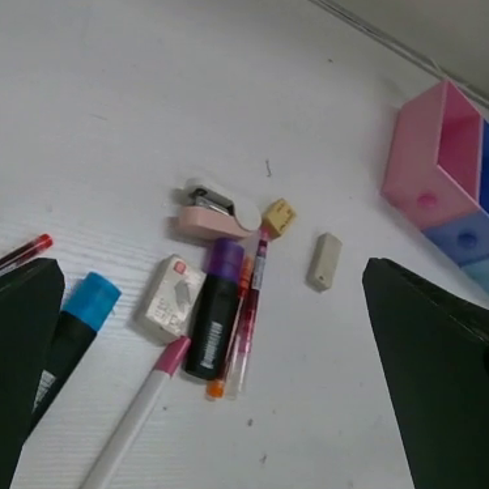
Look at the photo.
Question: sideways offset the pink cap @ (x=173, y=354) vs gripper
Report lengths in inches.
Answer: left 1.3

Question: Give the straight-line distance between the small yellowish-beige eraser block @ (x=277, y=217) and the tool tip. Report lengths in inches. Just the number.
Answer: 11.7

Question: How far must the end effector move forward until its tips are level with the pink cap @ (x=173, y=354), in inches? Just the number.
Answer: 2.4

